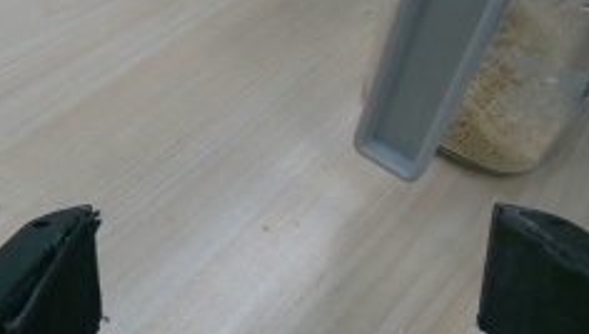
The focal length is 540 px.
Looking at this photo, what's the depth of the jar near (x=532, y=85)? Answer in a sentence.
The jar near (x=532, y=85) has a depth from the camera of 16.2cm.
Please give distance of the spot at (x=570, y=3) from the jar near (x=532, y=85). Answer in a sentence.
Measured point to point, the spot at (x=570, y=3) and the jar near (x=532, y=85) are 2.7cm apart.
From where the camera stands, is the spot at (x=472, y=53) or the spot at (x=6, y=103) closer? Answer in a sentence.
When the spot at (x=472, y=53) and the spot at (x=6, y=103) are compared by distance to the camera, the closer is the spot at (x=472, y=53).
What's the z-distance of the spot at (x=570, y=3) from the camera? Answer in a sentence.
The spot at (x=570, y=3) is at a depth of 14.1cm.
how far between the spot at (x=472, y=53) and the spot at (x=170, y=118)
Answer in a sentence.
The distance separating the spot at (x=472, y=53) and the spot at (x=170, y=118) is roughly 10.8cm.
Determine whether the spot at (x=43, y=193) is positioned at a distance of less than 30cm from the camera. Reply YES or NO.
YES.
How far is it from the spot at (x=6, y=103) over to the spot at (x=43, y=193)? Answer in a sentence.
The spot at (x=43, y=193) lies at a distance from the spot at (x=6, y=103) of about 4.6cm.
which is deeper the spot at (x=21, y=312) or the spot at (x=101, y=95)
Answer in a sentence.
In this photo, of the spot at (x=21, y=312) and the spot at (x=101, y=95), the more distant one is the spot at (x=101, y=95).
